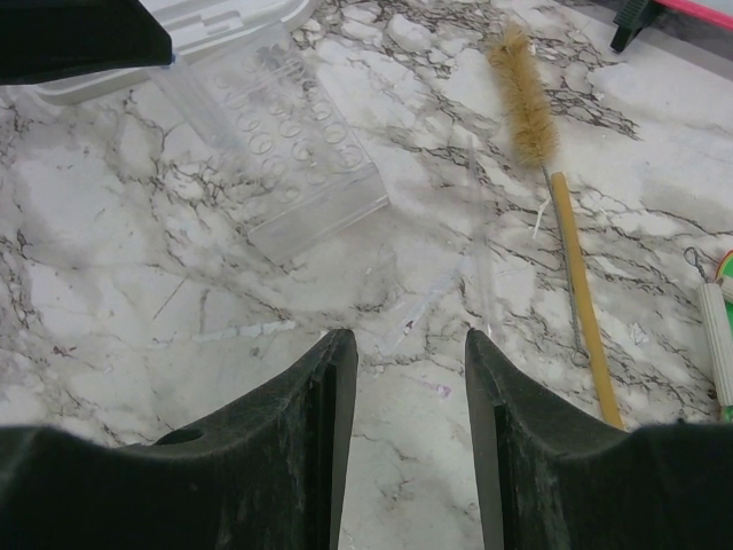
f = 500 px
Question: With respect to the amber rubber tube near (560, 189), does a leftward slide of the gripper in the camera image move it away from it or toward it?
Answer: Away from it

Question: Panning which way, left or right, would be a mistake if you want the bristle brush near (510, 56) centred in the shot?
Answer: Left

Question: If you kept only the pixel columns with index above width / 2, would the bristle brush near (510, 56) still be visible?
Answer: Yes

